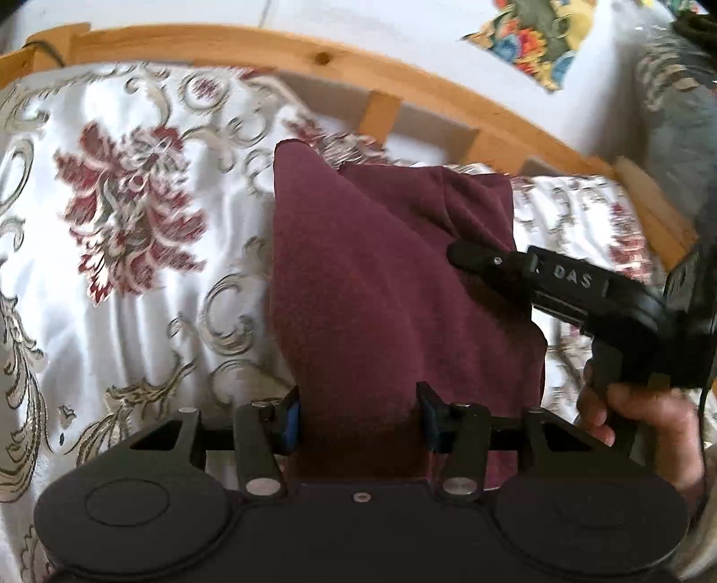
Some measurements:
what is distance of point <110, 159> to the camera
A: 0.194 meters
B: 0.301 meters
A: 0.194 meters
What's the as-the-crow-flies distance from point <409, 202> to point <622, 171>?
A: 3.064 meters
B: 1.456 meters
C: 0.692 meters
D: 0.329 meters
C: 0.692 meters
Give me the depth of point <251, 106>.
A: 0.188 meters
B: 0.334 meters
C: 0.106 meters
B: 0.334 meters
